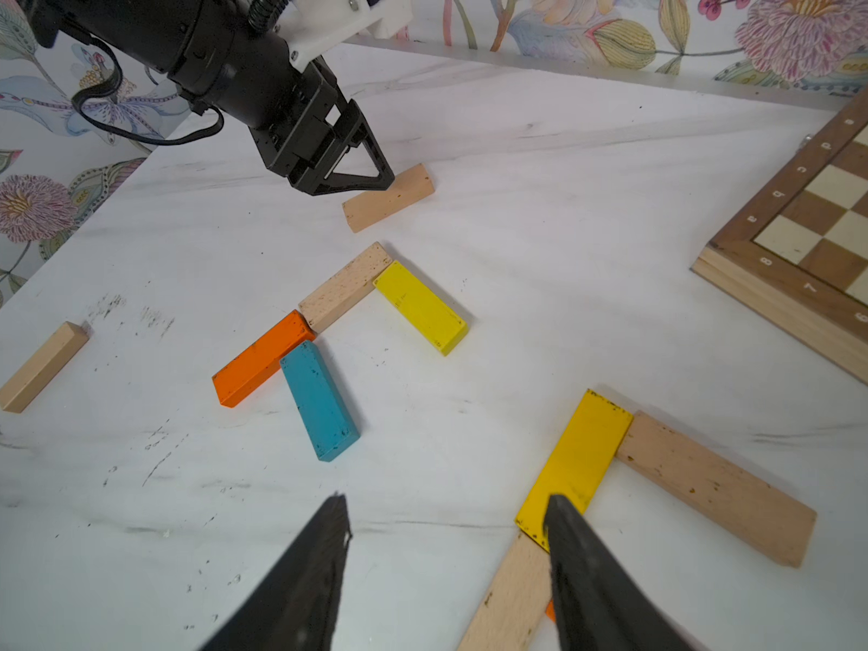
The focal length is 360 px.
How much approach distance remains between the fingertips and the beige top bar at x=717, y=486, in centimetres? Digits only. 7.7
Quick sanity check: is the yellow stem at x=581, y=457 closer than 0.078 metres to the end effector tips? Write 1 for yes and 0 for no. 0
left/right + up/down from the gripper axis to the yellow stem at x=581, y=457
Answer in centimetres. right by 8.3 and down by 8.4
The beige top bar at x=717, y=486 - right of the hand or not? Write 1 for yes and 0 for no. 1
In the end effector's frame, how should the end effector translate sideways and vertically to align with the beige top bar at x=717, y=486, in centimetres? right by 14.9 and down by 8.1
